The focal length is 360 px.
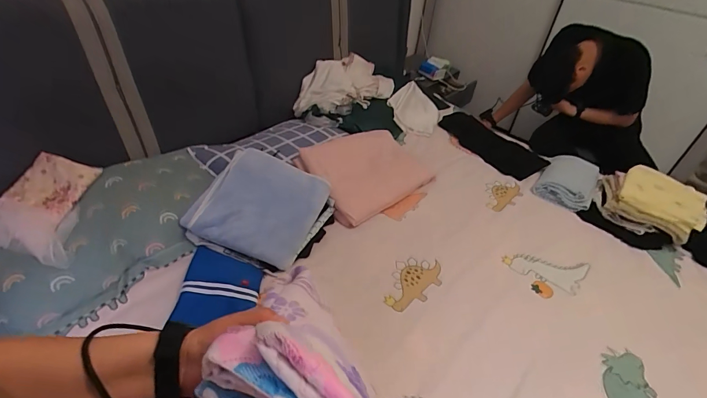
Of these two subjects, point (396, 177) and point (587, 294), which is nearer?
point (587, 294)

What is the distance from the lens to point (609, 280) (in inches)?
44.75

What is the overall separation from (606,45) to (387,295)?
1.37m

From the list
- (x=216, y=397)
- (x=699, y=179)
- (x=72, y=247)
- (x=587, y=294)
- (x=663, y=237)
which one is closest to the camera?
(x=216, y=397)

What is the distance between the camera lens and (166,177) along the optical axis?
3.818 ft

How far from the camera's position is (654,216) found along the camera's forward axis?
1.25 m

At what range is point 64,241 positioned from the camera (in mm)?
946

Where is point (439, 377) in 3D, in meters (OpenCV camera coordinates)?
(0.207, 0.430, 0.873)

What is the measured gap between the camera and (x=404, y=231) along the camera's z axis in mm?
1212

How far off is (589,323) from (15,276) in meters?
1.49

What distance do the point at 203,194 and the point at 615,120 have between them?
1.78 metres

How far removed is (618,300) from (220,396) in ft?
3.92

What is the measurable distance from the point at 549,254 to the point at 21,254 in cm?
150.6

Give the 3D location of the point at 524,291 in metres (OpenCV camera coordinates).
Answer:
(0.503, 0.272, 1.067)

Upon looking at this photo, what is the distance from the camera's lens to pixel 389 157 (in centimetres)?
142.7

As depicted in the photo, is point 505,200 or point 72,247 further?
point 505,200

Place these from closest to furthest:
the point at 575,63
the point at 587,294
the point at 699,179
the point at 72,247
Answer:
1. the point at 72,247
2. the point at 587,294
3. the point at 575,63
4. the point at 699,179

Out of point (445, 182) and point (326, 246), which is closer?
point (326, 246)

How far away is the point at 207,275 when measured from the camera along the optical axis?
1027 millimetres

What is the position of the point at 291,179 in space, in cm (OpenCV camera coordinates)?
(-20.2, -6.3, 117.8)

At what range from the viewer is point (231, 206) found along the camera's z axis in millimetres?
1086

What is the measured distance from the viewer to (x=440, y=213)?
1285 mm

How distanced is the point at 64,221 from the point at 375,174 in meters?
0.94
